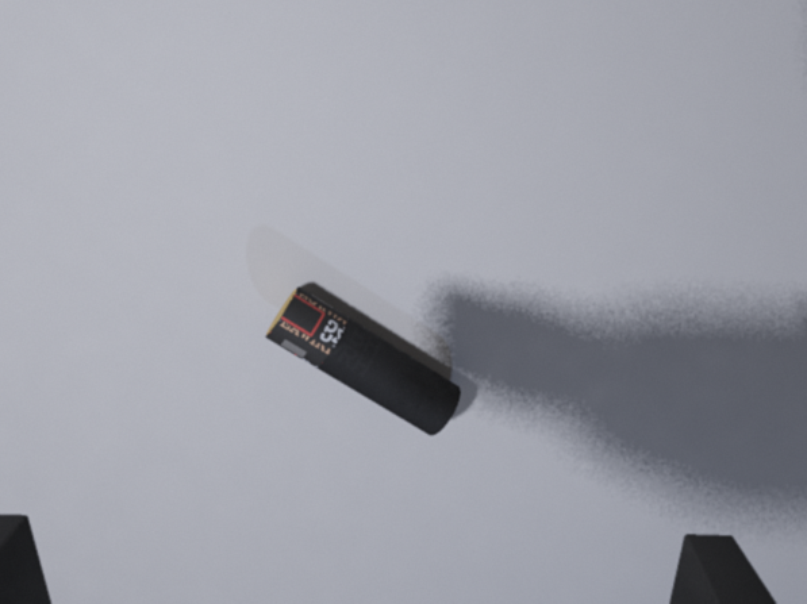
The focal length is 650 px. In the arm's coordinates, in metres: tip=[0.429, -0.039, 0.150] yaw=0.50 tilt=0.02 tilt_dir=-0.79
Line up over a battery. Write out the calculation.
Battery: pixel (364, 362)
Going straight down, the gripper lands at: (402, 236)
Offset right in the image ≈ -0.011 m
Offset up in the image ≈ -0.039 m
Image right, in the arm's axes = (cos(yaw), sin(yaw)) = (cos(0.50), sin(0.50)) = (0.878, 0.479)
Image up, in the arm's axes = (-sin(yaw), cos(yaw)) = (-0.479, 0.878)
Move = offset right × image right + offset up × image up = -0.011 × (0.878, 0.479) + (-0.039) × (-0.479, 0.878) = (0.009, -0.040) m
Goal = tip + move = (0.429, -0.039) + (0.009, -0.040) = (0.438, -0.079) m
Distance to move = √(0.009² + (-0.040)²) = 0.041 m
Already lined up (within 0.02 m)? 0.041 ≥ 0.02, so no
